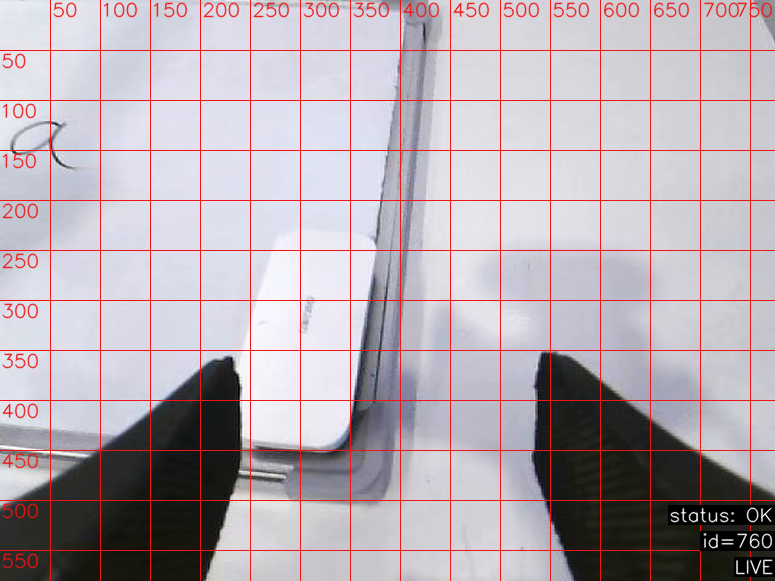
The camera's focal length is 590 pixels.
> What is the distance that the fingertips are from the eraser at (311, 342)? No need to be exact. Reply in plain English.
It's 188 millimeters.
